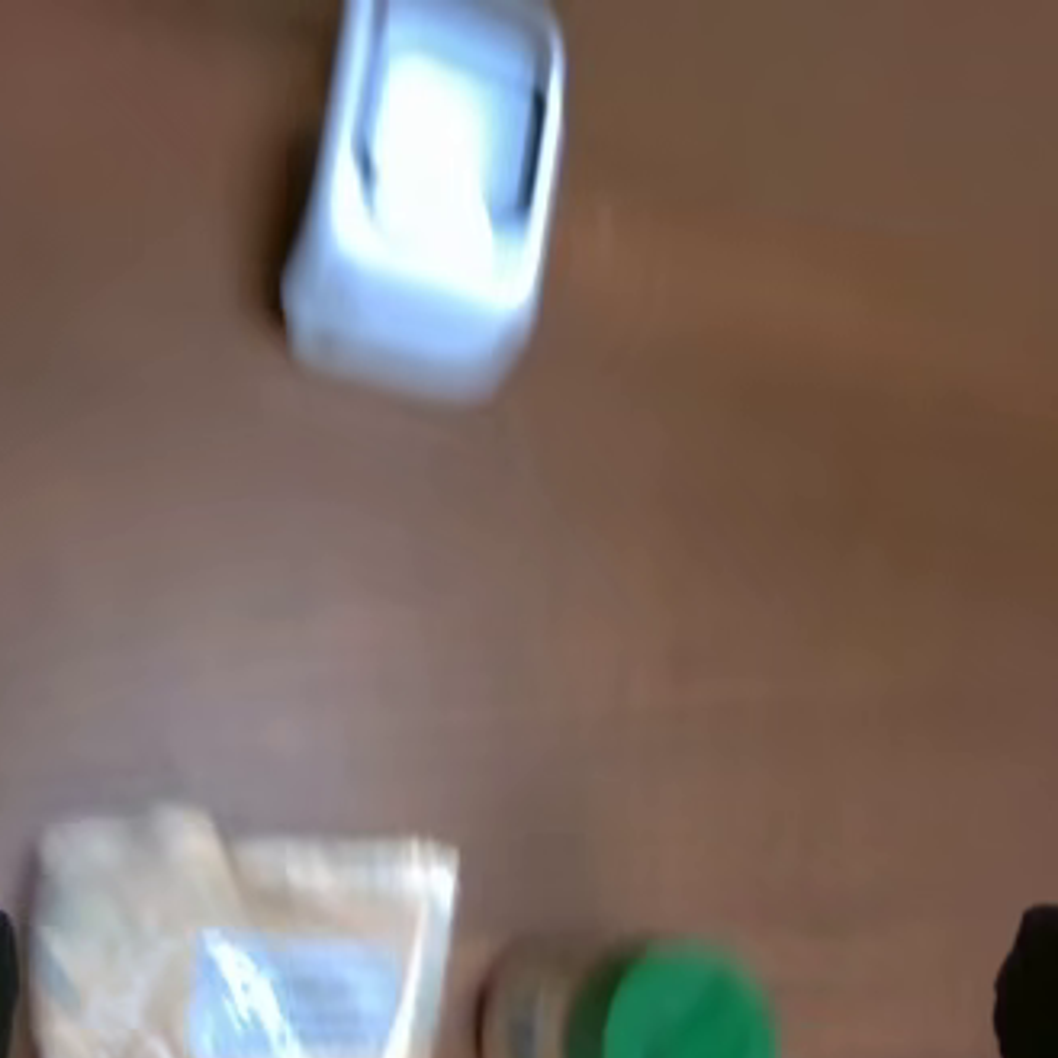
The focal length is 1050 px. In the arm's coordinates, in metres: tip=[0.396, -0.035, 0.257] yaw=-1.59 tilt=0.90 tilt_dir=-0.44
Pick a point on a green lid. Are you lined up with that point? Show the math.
Green lid: at (667, 1033)
Spot straight below the gripper: (103, 947)
Gap right in the image ≈ 0.153 m
Gap up in the image ≈ -0.023 m
Image right, in the arm's axes = (cos(yaw), sin(yaw)) = (cos(-1.59), sin(-1.59)) = (-0.019, -1.000)
Image up, in the arm's axes = (-sin(yaw), cos(yaw)) = (1.000, -0.019)
Move = gap right × image right + gap up × image up = 0.153 × (-0.019, -1.000) + (-0.023) × (1.000, -0.019) = (-0.026, -0.153) m
Target = tip + move = (0.396, -0.035) + (-0.026, -0.153) = (0.370, -0.188) m
Distance to move = √((-0.026)² + (-0.153)²) = 0.155 m
Lined up (within 0.02 m)? 0.155 ≥ 0.02, so no
